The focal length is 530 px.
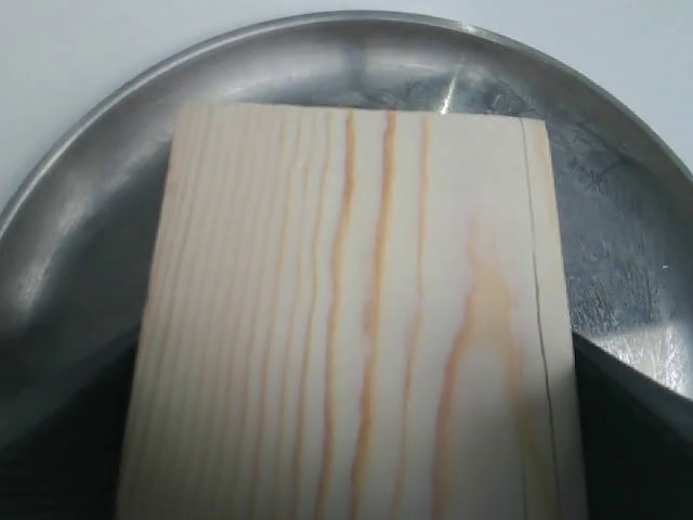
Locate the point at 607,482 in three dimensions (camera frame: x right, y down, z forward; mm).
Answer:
(33, 31, 69)

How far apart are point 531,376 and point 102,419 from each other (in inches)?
2.57

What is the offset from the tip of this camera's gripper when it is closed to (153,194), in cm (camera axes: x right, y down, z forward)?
(-6.7, -4.9, 6.2)

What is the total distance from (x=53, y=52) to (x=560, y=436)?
202 millimetres

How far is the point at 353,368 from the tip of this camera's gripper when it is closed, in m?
0.038

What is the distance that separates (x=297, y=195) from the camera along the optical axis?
94mm

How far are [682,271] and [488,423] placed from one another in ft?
0.467

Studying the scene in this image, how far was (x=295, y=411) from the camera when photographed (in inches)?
3.23

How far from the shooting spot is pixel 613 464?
6.7cm

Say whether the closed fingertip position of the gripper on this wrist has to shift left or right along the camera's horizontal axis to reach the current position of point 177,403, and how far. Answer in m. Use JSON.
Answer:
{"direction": "left", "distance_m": 0.027}

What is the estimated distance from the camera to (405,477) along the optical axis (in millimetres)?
80

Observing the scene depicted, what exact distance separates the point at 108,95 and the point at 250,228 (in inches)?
4.64

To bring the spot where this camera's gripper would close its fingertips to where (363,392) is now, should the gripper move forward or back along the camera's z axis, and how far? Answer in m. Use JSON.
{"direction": "back", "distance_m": 0.037}

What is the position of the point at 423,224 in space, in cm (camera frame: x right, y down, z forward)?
(1.4, -0.2, 9.4)

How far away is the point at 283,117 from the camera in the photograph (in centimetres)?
10.1

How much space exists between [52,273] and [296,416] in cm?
12.4

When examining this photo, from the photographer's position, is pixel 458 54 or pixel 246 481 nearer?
pixel 246 481

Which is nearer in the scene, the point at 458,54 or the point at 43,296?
the point at 43,296

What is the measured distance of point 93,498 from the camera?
65 millimetres

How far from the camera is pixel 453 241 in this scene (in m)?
0.093

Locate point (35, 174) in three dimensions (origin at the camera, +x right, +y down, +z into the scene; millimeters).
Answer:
(-98, -20, 169)

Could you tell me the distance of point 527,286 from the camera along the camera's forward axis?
9.2 cm

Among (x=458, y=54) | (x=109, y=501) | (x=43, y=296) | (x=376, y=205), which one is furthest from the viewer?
(x=458, y=54)

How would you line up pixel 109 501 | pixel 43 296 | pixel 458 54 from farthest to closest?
pixel 458 54
pixel 43 296
pixel 109 501

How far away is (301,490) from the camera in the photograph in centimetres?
7.9

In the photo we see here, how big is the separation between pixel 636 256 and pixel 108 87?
19.7 centimetres

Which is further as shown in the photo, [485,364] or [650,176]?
[650,176]
